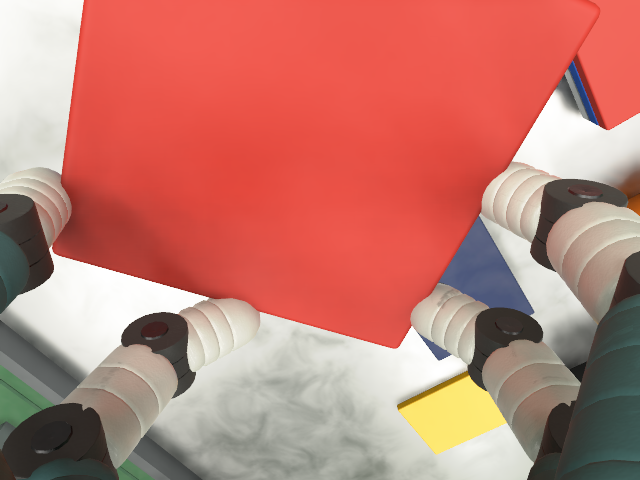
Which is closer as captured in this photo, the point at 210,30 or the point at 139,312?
the point at 210,30

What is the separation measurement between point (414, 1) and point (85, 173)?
0.083 metres

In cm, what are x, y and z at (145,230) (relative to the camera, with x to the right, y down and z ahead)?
(-4.4, -0.2, 12.5)

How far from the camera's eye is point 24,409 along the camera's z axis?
1.758 meters

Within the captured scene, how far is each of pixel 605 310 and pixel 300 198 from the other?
69mm

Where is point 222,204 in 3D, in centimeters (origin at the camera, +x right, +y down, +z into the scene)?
(-2.4, -0.9, 12.1)

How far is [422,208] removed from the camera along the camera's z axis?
0.123 m

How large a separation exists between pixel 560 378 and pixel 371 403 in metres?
0.520

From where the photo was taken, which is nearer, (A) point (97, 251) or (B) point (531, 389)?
(B) point (531, 389)

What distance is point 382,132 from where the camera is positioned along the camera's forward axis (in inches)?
4.45

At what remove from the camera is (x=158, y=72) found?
10.5cm

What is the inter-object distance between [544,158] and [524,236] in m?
0.384

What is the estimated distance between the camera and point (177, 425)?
607mm

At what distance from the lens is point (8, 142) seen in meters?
0.432

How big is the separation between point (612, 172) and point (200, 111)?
18.40 inches

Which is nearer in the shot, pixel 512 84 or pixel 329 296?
pixel 512 84

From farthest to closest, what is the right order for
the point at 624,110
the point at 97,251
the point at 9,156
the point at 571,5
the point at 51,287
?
the point at 51,287 → the point at 9,156 → the point at 624,110 → the point at 97,251 → the point at 571,5

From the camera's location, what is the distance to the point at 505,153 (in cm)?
11.6

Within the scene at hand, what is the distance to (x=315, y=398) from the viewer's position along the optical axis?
59.3cm

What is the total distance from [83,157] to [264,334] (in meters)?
0.446

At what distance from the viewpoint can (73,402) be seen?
103 mm

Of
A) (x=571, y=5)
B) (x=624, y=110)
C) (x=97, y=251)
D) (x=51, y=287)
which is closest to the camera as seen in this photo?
(x=571, y=5)

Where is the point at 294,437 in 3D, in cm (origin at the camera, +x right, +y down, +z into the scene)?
(-3.2, 24.9, 62.4)
